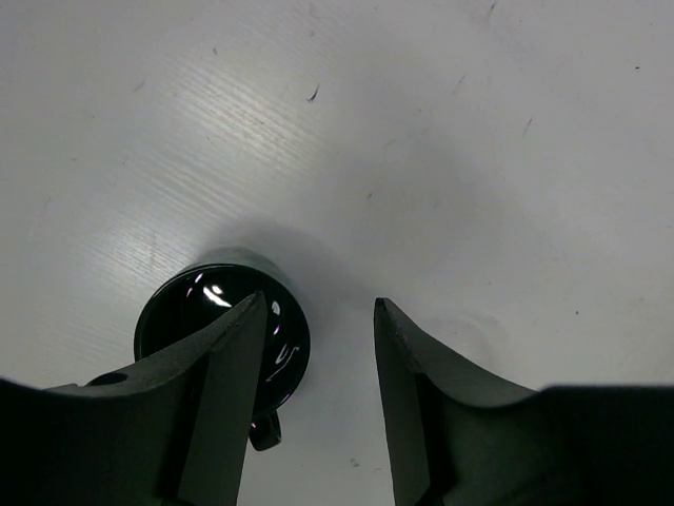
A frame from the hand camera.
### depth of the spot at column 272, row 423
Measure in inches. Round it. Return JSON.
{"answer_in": 10}

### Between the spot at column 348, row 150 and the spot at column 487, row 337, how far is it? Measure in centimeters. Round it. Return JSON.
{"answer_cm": 19}

